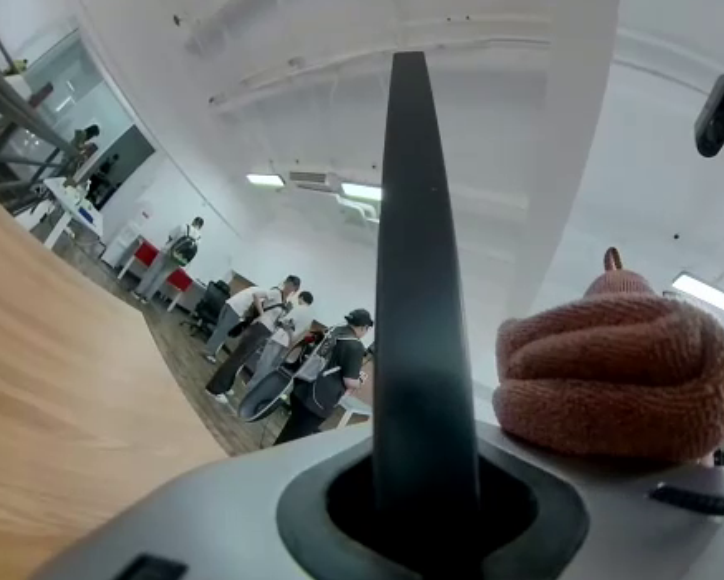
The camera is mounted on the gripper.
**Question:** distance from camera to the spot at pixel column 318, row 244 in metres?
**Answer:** 5.33 metres.

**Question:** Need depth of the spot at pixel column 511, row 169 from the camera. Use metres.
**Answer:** 2.26 metres.

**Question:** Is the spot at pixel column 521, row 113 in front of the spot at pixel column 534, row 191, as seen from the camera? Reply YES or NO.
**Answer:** NO.

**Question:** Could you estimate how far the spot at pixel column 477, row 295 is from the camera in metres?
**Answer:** 3.57 metres.

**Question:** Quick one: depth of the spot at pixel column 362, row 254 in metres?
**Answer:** 4.80 metres.

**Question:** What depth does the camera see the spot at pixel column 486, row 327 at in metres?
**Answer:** 3.31 metres.

